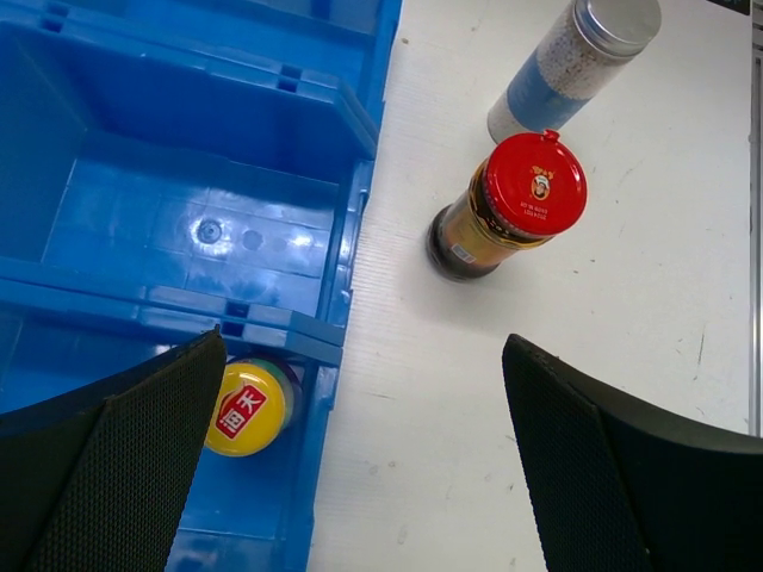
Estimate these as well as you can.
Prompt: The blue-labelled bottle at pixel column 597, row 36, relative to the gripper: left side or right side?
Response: Right, judging by the image.

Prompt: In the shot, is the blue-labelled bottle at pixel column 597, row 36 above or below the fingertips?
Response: In the shot, the blue-labelled bottle at pixel column 597, row 36 is above the fingertips.

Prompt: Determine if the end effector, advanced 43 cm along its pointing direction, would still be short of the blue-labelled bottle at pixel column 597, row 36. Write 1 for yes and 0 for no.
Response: 0

